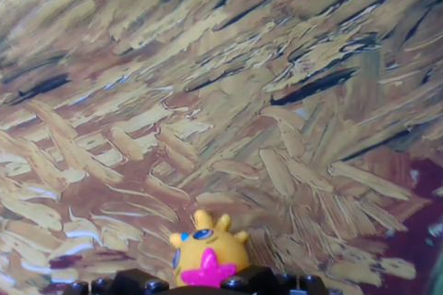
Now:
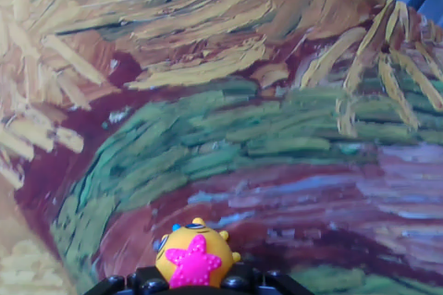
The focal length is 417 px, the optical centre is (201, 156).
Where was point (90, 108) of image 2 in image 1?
[406, 229]
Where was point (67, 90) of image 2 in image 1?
[375, 215]
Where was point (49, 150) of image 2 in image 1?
[378, 285]
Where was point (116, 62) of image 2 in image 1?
[416, 171]
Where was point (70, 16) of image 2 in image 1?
[351, 137]
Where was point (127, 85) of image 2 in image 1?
[436, 193]
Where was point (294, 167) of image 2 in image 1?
out of view
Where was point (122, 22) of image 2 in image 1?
[409, 128]
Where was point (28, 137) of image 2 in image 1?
[351, 277]
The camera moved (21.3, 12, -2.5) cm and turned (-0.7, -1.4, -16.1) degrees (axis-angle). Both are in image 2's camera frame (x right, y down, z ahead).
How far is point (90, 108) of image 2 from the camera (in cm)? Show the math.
Same point in image 1: (406, 229)
Lens distortion: small
Without the rotation = (406, 229) rotated by (0.7, 1.4, 16.1) degrees = (390, 280)
Parallax in x = 390 - 90 = 300 px
Pixels from centre = 390 - 201 = 189 px
Depth = (focal length · move right - pixels from centre · move ahead) / parallax = (417 · 21.3 - 189 · (-2.5)) / 300 = (8882.1 - (-472.5)) / 300 = 9354.6 / 300 = 31.2 cm
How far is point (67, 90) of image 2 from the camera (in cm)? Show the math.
Same point in image 1: (375, 215)
Lens distortion: small
Without the rotation = (375, 215) rotated by (0.7, 1.4, 16.1) degrees = (364, 258)
Parallax in x = 364 - 67 = 297 px
Pixels from centre = 364 - 201 = 163 px
Depth = (focal length · move right - pixels from centre · move ahead) / parallax = (417 · 21.3 - 163 · (-2.5)) / 297 = (8882.1 - (-407.5)) / 297 = 9289.6 / 297 = 31.3 cm
